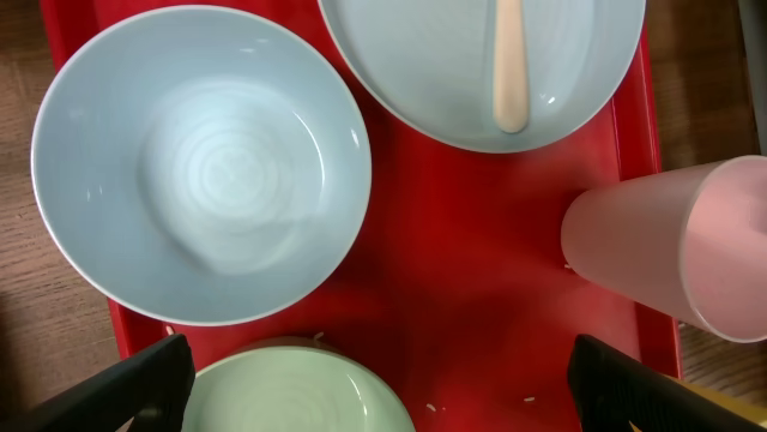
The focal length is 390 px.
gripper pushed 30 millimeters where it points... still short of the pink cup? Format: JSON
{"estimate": true}
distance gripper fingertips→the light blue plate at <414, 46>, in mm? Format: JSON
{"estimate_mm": 166}
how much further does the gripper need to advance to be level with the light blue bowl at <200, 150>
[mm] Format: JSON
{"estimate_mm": 109}
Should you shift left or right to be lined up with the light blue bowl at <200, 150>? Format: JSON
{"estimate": "left"}
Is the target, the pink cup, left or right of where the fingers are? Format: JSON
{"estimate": "right"}
